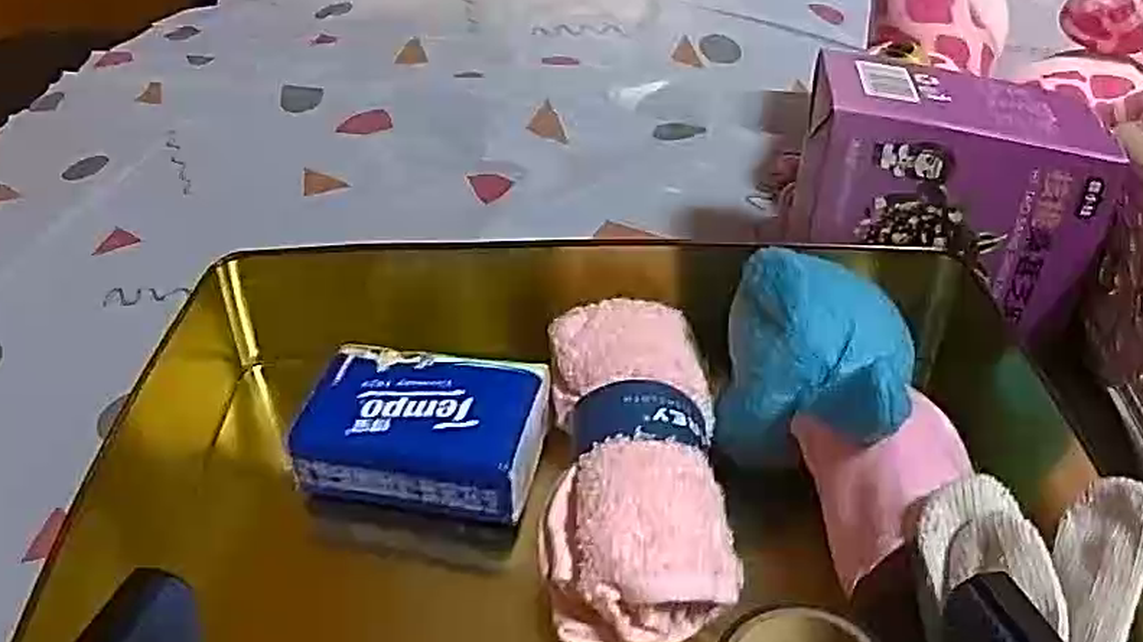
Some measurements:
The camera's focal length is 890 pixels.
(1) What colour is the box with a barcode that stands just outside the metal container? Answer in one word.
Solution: Purple
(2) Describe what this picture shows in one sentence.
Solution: A shiny gold-coloured container on a patterned cover holds a blue Tempo tissue pack, a rolled pink towel and some other soft-looking items, with a purple box behind it.
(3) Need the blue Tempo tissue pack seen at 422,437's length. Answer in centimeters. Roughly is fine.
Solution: 8
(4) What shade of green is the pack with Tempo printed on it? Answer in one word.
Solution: Blue
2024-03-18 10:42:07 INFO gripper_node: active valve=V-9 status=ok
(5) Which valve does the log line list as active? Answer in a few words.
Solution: Valve V-9
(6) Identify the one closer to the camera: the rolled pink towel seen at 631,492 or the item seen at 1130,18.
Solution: rolled pink towel
